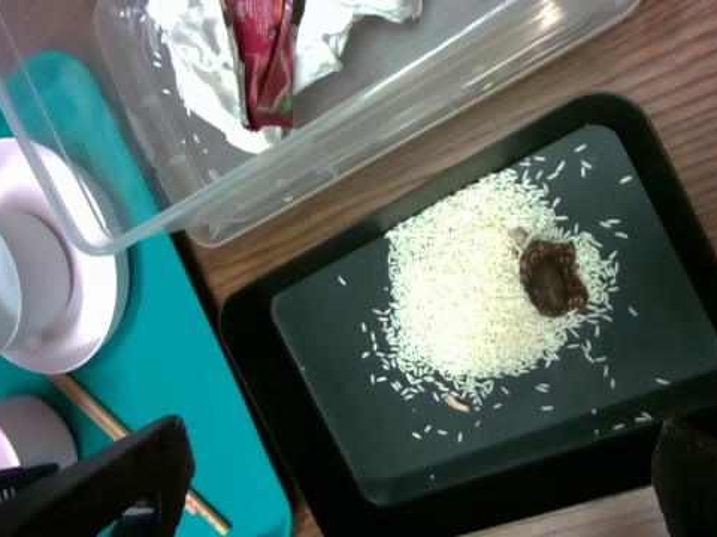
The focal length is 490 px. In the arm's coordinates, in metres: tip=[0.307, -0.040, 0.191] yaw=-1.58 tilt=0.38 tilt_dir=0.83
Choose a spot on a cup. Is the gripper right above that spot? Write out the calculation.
Cup: pixel (21, 261)
Going straight down, the gripper lands at: (518, 273)
Error right in the image ≈ -0.348 m
Error up in the image ≈ -0.008 m (measured in the arm's xy plane; from this camera angle, the point appears above the landing spot)
Image right, in the arm's axes = (cos(yaw), sin(yaw)) = (cos(-1.58), sin(-1.58)) = (-0.009, -1.000)
Image up, in the arm's axes = (-sin(yaw), cos(yaw)) = (1.000, -0.009)
Move = error right * image right + error up * image up = -0.348 * (-0.009, -1.000) + (-0.008) * (1.000, -0.009) = (-0.005, 0.348) m
New position = tip + move = (0.307, -0.040) + (-0.005, 0.348) = (0.302, 0.308) m
Distance to move = sqrt((-0.005)^2 + 0.348^2) = 0.348 m
Lined up (within 0.02 m)? 0.348 >= 0.02, so no
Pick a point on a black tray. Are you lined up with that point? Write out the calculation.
Black tray: pixel (389, 484)
Going straight down, the gripper lands at: (518, 273)
Error right in the image ≈ -0.082 m
Error up in the image ≈ -0.154 m
Image right, in the arm's axes = (cos(yaw), sin(yaw)) = (cos(-1.58), sin(-1.58)) = (-0.009, -1.000)
Image up, in the arm's axes = (-sin(yaw), cos(yaw)) = (1.000, -0.009)
Move = error right * image right + error up * image up = -0.082 * (-0.009, -1.000) + (-0.154) * (1.000, -0.009) = (-0.153, 0.083) m
New position = tip + move = (0.307, -0.040) + (-0.153, 0.083) = (0.154, 0.043) m
Distance to move = sqrt((-0.153)^2 + 0.083^2) = 0.174 m
Lined up (within 0.02 m)? 0.174 >= 0.02, so no
